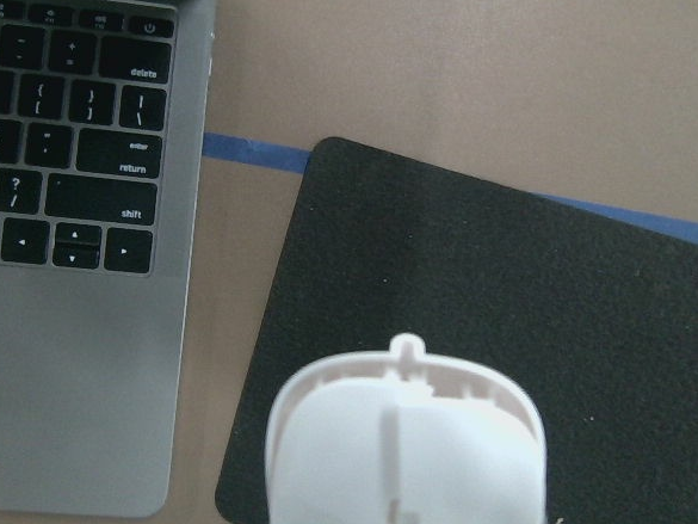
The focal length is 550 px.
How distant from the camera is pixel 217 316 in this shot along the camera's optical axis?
0.229 m

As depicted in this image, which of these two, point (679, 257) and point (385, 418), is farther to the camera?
point (679, 257)

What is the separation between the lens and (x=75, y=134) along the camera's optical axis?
0.714 ft

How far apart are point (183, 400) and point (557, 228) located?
0.574ft

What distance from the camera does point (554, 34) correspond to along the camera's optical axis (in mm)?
243

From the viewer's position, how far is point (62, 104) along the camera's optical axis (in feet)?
0.710

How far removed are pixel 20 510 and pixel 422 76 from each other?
23.9 cm

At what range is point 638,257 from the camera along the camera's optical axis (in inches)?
9.65

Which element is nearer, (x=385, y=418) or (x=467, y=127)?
(x=385, y=418)

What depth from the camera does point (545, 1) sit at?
24.3cm

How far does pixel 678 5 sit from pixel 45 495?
0.340 m

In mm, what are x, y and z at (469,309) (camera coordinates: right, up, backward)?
(52, -20, -238)

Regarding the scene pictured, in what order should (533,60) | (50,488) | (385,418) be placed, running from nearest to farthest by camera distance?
(385,418) < (50,488) < (533,60)

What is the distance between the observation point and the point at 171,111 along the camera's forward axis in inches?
8.70

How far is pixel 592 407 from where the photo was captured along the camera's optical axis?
0.242m

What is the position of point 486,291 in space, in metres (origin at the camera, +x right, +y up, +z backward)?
(0.059, -0.013, -0.239)

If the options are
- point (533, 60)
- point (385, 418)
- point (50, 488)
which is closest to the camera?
point (385, 418)

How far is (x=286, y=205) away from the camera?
0.233 m

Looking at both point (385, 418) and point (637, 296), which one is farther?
point (637, 296)

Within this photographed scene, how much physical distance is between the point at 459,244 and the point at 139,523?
0.576ft

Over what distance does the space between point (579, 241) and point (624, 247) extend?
21 mm

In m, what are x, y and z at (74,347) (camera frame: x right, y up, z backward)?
(-0.107, -0.034, -0.216)

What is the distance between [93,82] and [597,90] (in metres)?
0.212
